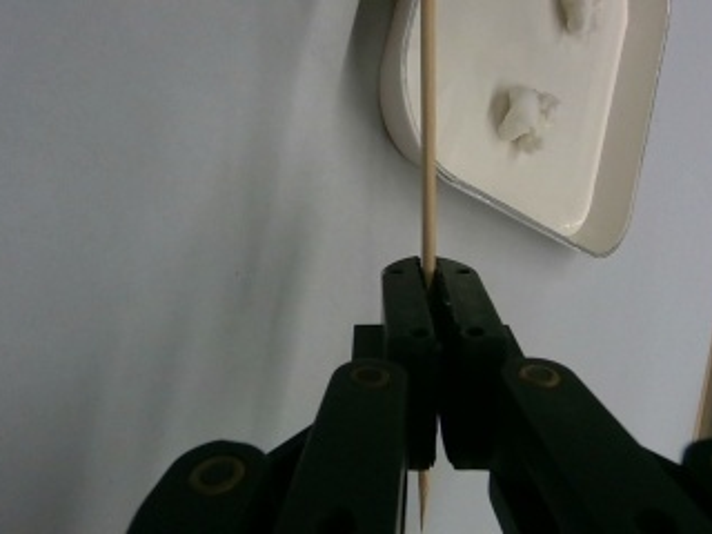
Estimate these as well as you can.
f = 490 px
From the camera, how far is the spot at pixel [274, 463]? [cm]
6.1 cm

Which one is farther, camera-wise: the spot at pixel [568, 145] or the spot at pixel [321, 301]?
the spot at pixel [568, 145]

Need depth of the spot at pixel [297, 288] from the camera. [cm]
13.3 cm

What distance is the spot at pixel [83, 439] from the camera at? [cm]
10.5 cm

